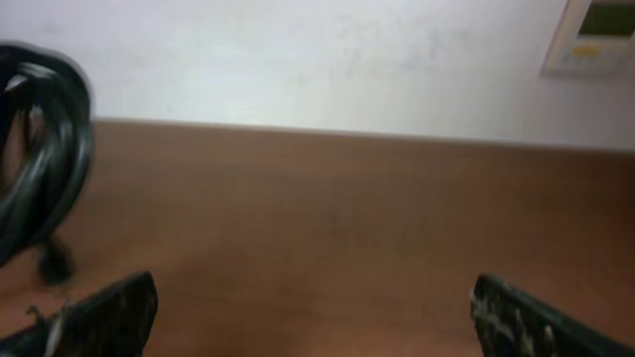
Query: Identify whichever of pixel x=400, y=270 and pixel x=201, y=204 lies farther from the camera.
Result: pixel x=201, y=204
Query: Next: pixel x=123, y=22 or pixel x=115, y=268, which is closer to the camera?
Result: pixel x=115, y=268
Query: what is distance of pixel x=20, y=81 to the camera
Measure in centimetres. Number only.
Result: 15.6
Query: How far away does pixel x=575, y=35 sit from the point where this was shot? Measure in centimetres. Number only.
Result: 49.8
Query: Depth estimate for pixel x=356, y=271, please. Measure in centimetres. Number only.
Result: 33.9
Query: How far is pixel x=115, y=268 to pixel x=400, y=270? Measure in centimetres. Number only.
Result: 29.8
